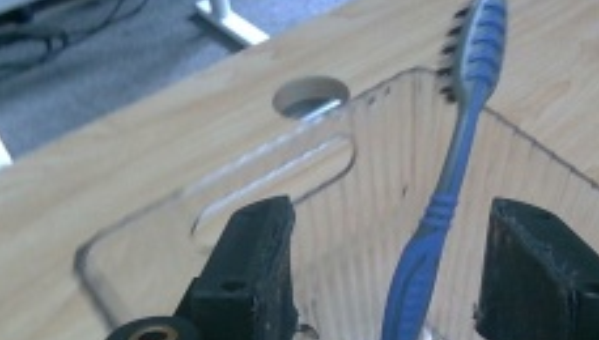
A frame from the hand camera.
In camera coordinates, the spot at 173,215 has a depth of 0.14 meters.
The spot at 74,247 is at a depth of 0.30 meters.
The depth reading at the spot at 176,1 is 1.91 meters.
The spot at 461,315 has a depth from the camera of 0.21 meters.
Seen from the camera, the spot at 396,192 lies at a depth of 0.19 meters.
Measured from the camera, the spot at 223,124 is 0.37 meters away.
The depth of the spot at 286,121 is 0.36 meters.
